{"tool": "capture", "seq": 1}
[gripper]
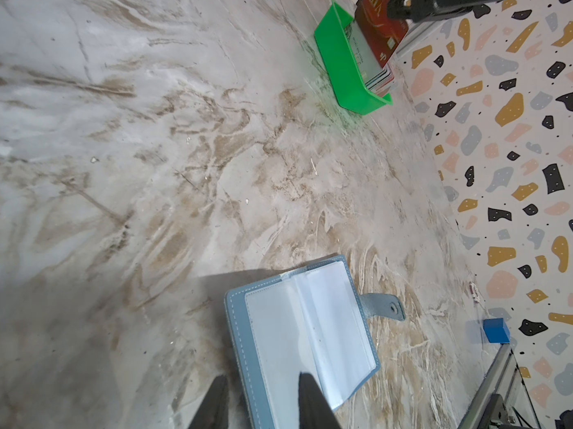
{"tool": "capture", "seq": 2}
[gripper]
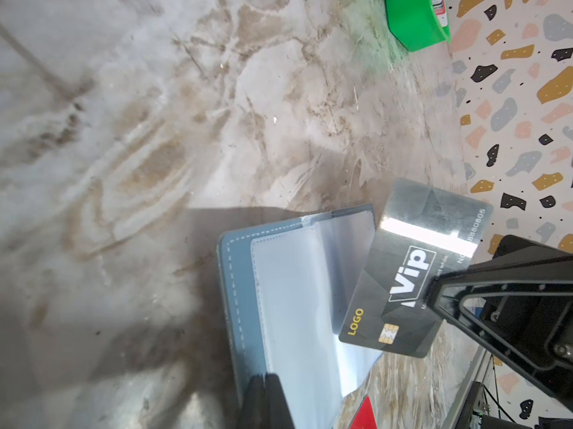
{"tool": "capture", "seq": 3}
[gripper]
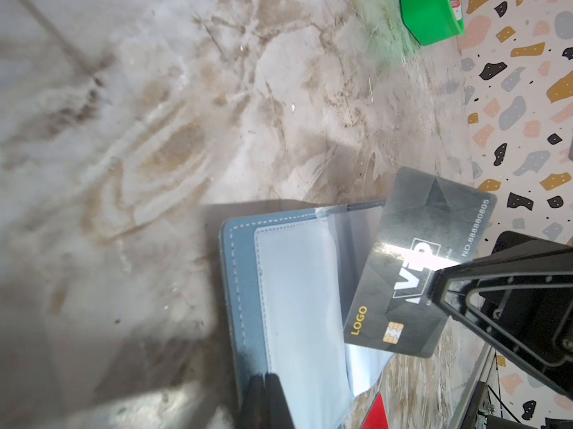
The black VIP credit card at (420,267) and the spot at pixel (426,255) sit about 0.006m from each other.
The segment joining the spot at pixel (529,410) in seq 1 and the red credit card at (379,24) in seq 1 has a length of 0.726m.
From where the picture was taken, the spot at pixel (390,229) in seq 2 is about 0.140m away.
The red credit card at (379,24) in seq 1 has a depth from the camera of 0.382m.
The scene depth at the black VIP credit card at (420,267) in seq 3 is 0.142m.
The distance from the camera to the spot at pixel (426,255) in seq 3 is 0.141m.
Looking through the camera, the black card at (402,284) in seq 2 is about 0.146m away.
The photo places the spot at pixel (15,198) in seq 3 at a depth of 0.058m.
